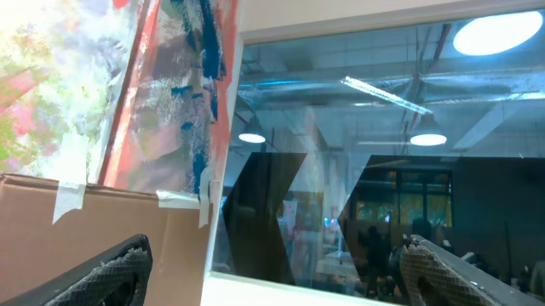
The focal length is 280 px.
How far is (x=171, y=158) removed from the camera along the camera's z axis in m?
0.774

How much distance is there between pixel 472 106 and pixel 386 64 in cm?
29.0

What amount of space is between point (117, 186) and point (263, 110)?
0.588 meters

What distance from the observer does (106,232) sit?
0.573 meters

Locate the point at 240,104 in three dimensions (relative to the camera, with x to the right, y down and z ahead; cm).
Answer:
(-13.4, -19.4, 109.1)

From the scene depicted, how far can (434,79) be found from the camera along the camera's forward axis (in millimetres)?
866

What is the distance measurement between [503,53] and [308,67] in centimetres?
59.5

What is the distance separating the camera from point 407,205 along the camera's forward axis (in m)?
0.805

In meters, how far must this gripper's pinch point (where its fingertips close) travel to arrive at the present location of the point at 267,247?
0.862

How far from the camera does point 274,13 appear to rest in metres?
1.065

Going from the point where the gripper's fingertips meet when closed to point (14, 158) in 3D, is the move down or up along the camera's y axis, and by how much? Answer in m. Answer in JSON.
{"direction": "up", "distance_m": 0.025}

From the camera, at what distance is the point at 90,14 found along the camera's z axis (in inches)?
21.46

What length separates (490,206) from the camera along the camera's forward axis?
0.739m

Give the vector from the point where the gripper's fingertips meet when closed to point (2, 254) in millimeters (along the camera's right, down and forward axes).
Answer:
(-408, 119, 317)

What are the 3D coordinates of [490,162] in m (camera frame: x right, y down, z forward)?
(0.603, 0.027, 0.765)

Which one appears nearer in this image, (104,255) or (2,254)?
(104,255)

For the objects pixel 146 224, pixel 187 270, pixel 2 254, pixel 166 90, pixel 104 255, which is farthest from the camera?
pixel 187 270

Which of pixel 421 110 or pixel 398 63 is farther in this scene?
pixel 398 63

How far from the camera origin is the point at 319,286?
82.8 centimetres

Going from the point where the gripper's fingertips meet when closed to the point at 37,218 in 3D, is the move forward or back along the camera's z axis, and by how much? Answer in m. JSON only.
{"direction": "forward", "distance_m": 0.360}

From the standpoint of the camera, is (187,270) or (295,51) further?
(295,51)

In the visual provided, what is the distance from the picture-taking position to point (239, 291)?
0.882m

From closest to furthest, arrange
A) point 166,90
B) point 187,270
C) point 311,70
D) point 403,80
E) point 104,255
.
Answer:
point 104,255, point 166,90, point 187,270, point 403,80, point 311,70

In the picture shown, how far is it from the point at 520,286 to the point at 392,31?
2.687ft

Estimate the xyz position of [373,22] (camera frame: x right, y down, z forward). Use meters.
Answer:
(0.341, -0.452, 0.948)

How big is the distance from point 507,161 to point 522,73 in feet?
0.881

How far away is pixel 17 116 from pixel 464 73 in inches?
42.82
